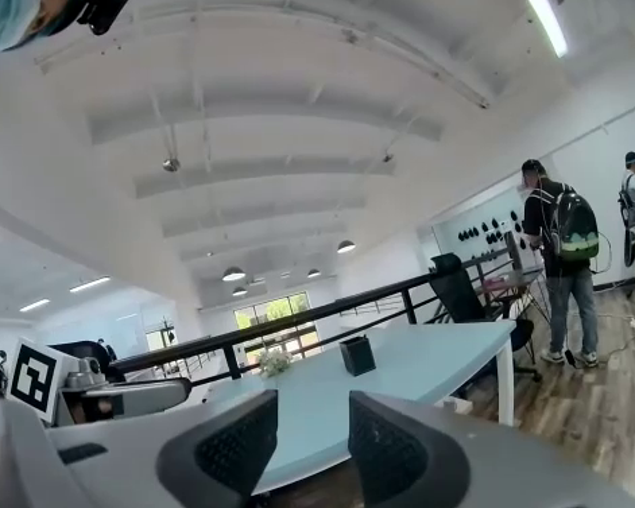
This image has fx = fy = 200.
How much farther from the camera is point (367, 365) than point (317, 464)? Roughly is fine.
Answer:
39 centimeters more distance.
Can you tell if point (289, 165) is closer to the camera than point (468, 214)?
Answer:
Yes.
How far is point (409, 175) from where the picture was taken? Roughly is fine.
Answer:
Looks like 523 centimeters.
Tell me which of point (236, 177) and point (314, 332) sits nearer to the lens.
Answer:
Point (236, 177) is in front.
